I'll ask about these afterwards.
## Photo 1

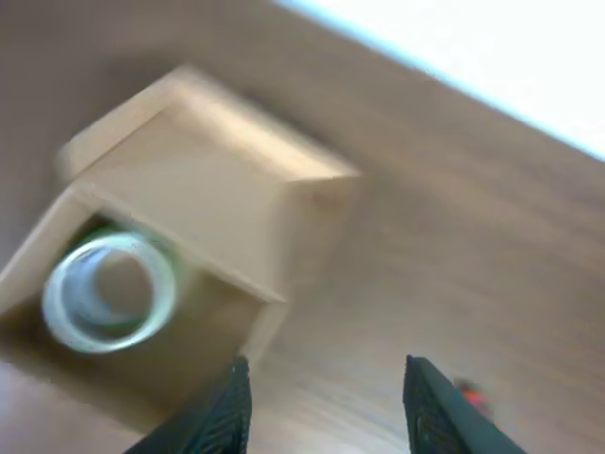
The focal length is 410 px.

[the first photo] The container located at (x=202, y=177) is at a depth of 35.5 centimeters.
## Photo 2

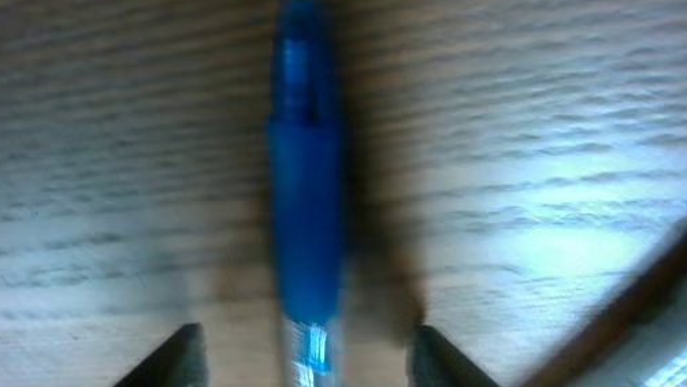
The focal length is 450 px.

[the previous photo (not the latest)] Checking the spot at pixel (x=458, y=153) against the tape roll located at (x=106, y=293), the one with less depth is the tape roll located at (x=106, y=293).
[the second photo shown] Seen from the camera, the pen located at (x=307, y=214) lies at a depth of 7.3 centimeters.
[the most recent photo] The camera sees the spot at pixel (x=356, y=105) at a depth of 7.4 centimeters.
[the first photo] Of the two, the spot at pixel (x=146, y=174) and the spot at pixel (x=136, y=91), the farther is the spot at pixel (x=136, y=91).
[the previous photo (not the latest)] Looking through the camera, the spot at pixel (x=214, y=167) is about 36.5 centimeters away.
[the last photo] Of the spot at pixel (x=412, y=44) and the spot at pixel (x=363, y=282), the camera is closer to the spot at pixel (x=412, y=44).
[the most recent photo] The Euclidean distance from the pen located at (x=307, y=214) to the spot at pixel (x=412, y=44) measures 3.1 centimeters.
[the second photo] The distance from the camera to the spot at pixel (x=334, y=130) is 6.9 centimeters.
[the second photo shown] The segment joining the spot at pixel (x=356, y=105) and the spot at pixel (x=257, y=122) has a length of 1.7 centimeters.
